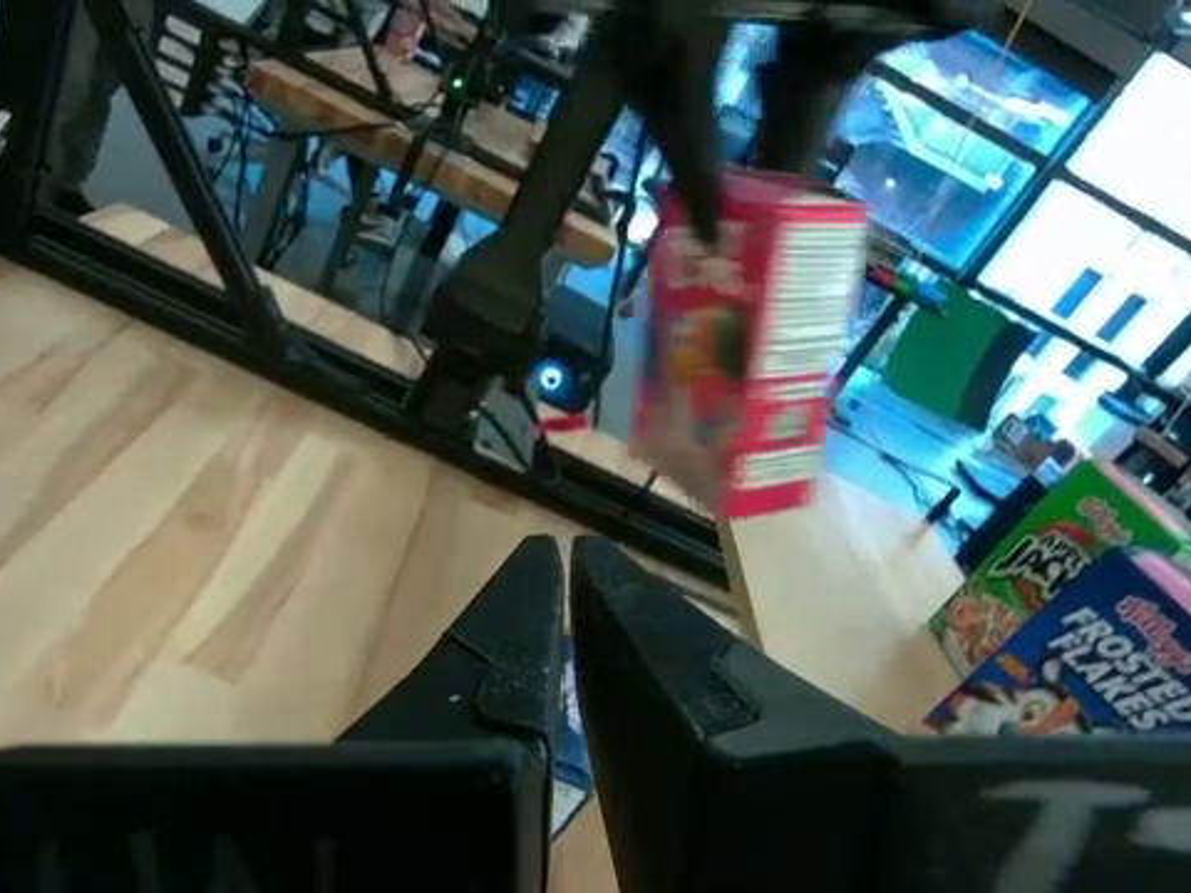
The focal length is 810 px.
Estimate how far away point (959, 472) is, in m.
3.924
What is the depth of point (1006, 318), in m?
3.977
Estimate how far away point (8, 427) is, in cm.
46.6
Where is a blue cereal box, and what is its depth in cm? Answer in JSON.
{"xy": [1135, 658], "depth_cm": 25.8}
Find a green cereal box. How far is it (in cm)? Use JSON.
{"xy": [1095, 512], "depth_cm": 37.8}
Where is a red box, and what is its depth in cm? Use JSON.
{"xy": [753, 301], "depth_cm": 28.7}
